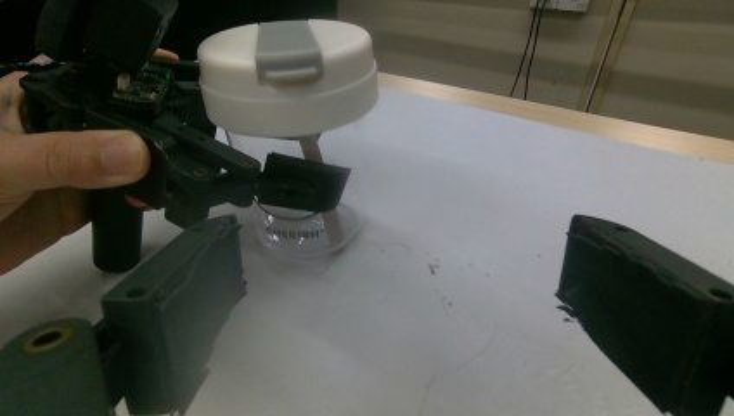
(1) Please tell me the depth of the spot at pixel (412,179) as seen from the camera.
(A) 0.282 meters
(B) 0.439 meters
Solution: (A)
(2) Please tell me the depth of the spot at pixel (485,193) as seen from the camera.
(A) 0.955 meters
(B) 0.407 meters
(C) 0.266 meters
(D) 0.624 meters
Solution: (C)
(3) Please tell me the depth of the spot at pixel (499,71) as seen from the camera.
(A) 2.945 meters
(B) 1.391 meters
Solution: (B)
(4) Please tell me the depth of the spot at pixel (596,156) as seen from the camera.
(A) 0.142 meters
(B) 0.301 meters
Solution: (B)
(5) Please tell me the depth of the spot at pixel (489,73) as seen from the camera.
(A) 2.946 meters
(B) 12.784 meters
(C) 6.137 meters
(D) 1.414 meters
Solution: (D)
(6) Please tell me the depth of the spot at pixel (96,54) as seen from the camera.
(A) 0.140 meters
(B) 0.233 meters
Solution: (A)
